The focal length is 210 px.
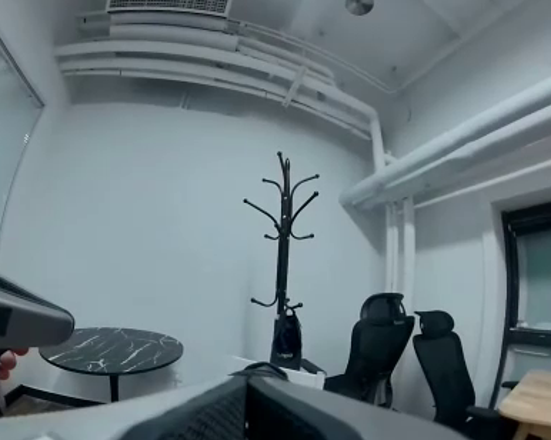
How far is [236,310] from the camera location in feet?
5.05

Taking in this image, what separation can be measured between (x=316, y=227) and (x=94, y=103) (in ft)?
7.87

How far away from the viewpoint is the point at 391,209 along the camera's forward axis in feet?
6.45

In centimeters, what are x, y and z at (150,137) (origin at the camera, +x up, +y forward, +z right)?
(74.5, 167.6, -103.3)

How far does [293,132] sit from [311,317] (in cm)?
179.0

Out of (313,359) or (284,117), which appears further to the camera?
(284,117)

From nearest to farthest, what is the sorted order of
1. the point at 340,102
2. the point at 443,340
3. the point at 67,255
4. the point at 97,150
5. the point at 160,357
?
the point at 160,357 < the point at 443,340 < the point at 67,255 < the point at 97,150 < the point at 340,102

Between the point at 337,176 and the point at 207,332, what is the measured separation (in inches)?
75.51

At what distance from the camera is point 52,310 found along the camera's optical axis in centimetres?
9.5

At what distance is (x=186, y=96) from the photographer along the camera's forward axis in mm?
1905

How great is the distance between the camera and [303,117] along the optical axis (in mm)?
2309

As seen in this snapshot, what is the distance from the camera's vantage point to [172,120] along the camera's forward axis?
1.79m

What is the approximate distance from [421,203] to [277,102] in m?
1.72

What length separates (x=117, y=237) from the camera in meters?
1.37

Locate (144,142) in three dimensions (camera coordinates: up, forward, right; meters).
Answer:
(0.705, 1.649, -1.072)

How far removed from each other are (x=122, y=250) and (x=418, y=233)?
2.50m

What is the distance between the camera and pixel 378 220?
2.34 meters

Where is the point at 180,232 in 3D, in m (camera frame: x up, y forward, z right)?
(-0.074, 1.553, -0.719)

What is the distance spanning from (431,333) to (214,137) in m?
2.18

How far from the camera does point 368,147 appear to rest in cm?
258.3

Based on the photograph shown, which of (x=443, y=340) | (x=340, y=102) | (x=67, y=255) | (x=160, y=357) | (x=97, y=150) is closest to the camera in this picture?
(x=160, y=357)

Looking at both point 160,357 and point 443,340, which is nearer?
point 160,357

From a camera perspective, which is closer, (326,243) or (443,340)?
(443,340)
